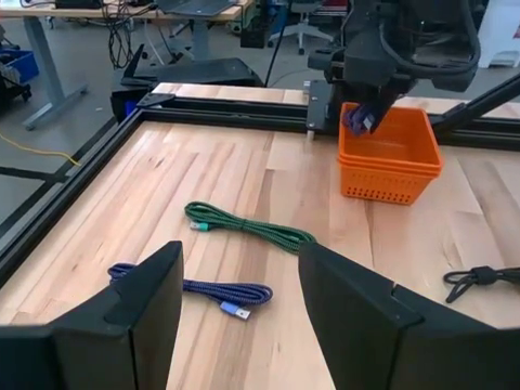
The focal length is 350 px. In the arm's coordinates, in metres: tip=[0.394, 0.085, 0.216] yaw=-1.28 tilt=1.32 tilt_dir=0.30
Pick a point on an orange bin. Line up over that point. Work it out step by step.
Orange bin: at (390, 161)
Where the gripper would land: below the image
Gap right in the image ~ 0.196 m
Gap up in the image ~ 0.290 m
Image right, in the arm's axes = (cos(yaw), sin(yaw)) = (cos(-1.28), sin(-1.28)) = (0.287, -0.958)
Image up, in the arm's axes = (-sin(yaw), cos(yaw)) = (0.958, 0.287)
Move = gap right * image right + gap up * image up = 0.196 * (0.287, -0.958) + 0.290 * (0.958, 0.287) = (0.334, -0.105) m
New position = tip + move = (0.394, 0.085) + (0.334, -0.105) = (0.728, -0.020) m
Length of the move = sqrt(0.334**2 + (-0.105)**2) = 0.350 m
Already lined up (within 0.02 m)? 0.350 >= 0.02, so no
